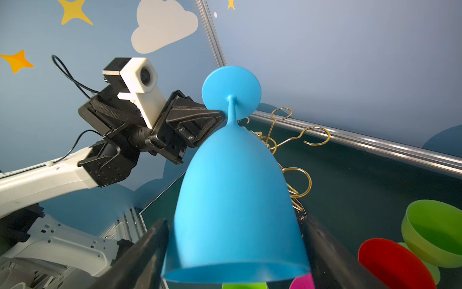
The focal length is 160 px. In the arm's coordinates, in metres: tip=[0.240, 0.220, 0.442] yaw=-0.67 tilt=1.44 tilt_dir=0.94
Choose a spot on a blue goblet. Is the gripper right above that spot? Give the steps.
Blue goblet: at (234, 200)
Where the gripper would land: (230, 225)
Error right in the picture ~ 0.010 m
Error up in the picture ~ -0.005 m (measured in the arm's xy plane; from this camera angle, the point appears above the landing spot)
Picture right, in the arm's axes = (cos(yaw), sin(yaw)) = (cos(-0.67), sin(-0.67)) = (0.784, -0.621)
Picture up, in the arm's axes = (-sin(yaw), cos(yaw)) = (0.621, 0.784)
Move = error right * picture right + error up * picture up = 0.010 * (0.784, -0.621) + (-0.005) * (0.621, 0.784) = (0.005, -0.010) m
Target = tip + move = (0.240, 0.220) + (0.005, -0.010) = (0.245, 0.210) m
Length of the move = sqrt(0.005**2 + (-0.010)**2) = 0.011 m
Lined up (within 0.02 m)? 0.011 < 0.02, so yes
